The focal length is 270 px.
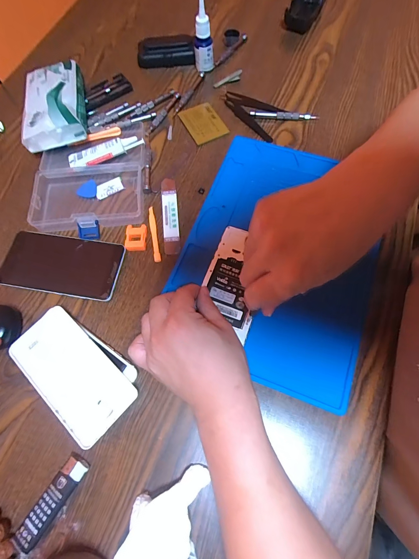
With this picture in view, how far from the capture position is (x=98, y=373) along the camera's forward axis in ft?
0.97

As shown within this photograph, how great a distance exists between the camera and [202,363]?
24.0 centimetres

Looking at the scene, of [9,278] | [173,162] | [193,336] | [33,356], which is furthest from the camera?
[173,162]

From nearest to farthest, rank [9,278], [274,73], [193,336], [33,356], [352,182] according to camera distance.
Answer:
[352,182]
[193,336]
[33,356]
[9,278]
[274,73]

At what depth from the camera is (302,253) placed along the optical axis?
188mm

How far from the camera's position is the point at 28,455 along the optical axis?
280 millimetres

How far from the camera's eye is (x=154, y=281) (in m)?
0.34

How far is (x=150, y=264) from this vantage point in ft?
1.15

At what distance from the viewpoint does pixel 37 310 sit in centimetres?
33.6

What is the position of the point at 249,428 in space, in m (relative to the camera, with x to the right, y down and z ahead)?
(0.033, 0.121, 0.224)

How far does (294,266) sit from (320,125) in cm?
34.3

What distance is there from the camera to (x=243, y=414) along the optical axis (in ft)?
0.75

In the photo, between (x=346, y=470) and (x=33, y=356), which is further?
(x=33, y=356)

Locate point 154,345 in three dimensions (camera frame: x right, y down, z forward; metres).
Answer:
(-0.052, 0.061, 0.256)

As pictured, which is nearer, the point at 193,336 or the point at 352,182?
the point at 352,182

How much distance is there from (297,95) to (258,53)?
0.398ft

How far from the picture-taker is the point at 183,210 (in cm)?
37.9

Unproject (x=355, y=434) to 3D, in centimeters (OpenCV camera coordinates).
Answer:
(14.6, 15.4, 27.4)

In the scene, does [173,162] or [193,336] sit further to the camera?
[173,162]

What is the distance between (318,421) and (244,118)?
0.43m

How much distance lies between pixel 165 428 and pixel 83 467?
8.4cm

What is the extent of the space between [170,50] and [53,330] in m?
0.49

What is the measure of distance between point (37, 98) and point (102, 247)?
273mm
